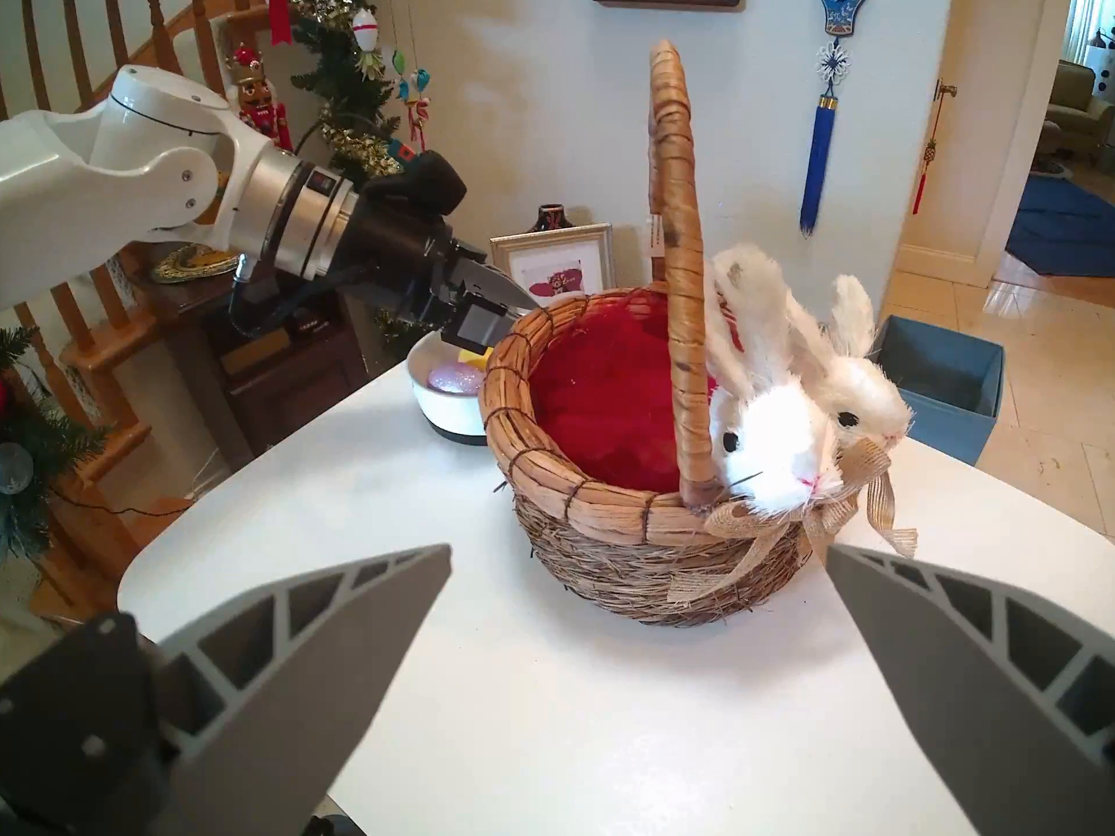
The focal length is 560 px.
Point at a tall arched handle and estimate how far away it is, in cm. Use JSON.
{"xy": [673, 251], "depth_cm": 21.2}
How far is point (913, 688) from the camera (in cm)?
8.2
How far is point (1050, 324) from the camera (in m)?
2.262
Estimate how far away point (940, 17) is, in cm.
109.1
